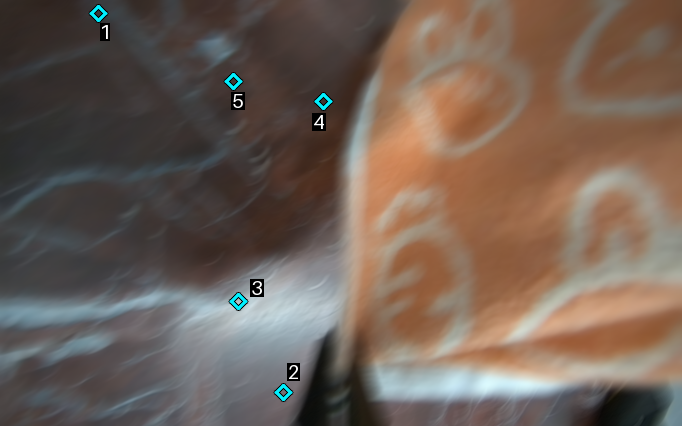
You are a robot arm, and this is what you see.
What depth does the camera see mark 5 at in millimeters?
113 mm

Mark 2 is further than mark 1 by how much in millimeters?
57 mm

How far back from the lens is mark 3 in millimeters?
130 mm

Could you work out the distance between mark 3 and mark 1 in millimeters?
129 mm

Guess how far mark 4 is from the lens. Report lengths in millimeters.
130 mm

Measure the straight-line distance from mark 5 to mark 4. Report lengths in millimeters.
44 mm

